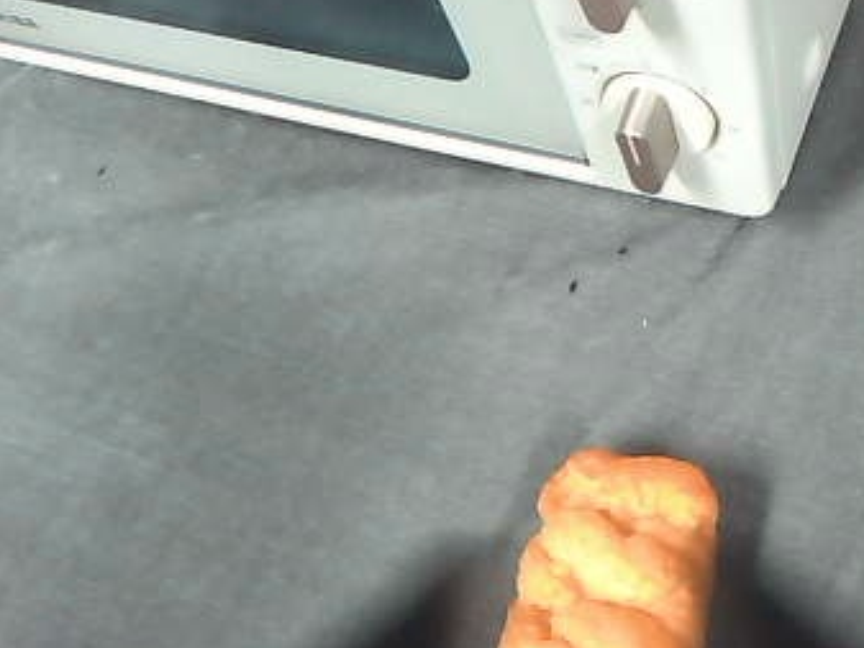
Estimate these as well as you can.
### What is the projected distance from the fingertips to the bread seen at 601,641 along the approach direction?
6.2 inches

